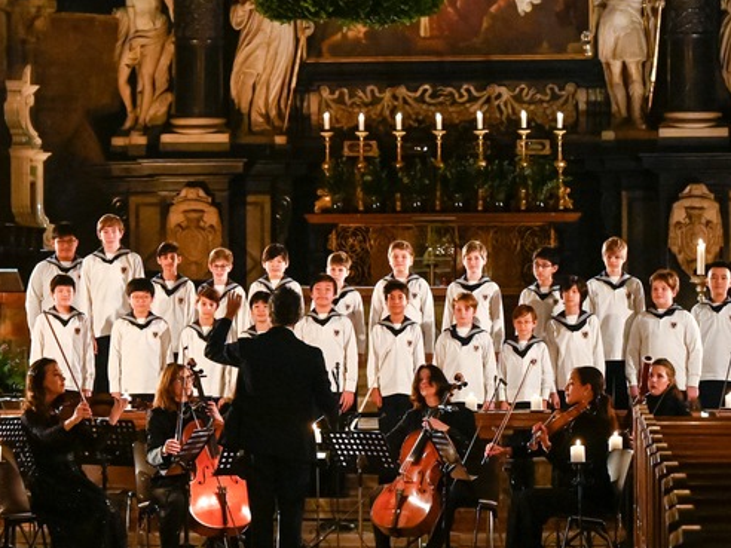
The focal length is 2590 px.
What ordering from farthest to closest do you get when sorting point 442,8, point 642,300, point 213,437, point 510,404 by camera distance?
point 442,8
point 642,300
point 510,404
point 213,437

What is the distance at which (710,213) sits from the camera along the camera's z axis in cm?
2790

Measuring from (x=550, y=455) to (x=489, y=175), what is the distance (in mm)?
12481

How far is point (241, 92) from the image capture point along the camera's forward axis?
94.3 ft

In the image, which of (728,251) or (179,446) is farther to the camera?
(728,251)

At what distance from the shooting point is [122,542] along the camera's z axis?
564 inches

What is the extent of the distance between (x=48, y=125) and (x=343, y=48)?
134 inches

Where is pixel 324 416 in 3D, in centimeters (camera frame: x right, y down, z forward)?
(-21, 73, 1327)

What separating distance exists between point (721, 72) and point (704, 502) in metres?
20.9

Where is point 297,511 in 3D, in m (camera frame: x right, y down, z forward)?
(-0.34, 1.20, 13.14)

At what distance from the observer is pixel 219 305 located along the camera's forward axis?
1788 cm

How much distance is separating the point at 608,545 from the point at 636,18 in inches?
534

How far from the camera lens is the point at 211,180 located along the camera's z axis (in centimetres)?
2847

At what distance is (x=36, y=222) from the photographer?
27242 millimetres

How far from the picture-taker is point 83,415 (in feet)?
47.5

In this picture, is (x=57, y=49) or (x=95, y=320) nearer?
(x=95, y=320)

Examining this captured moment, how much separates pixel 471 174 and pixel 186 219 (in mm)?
3268

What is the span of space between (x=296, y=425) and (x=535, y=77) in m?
16.0

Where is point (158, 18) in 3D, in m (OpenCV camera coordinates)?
(-2.30, -2.83, 28.67)

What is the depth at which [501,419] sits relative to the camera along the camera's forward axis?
1640 centimetres

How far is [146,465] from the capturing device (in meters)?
15.5

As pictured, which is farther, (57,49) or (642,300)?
(57,49)

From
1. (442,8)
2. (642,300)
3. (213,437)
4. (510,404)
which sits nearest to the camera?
(213,437)
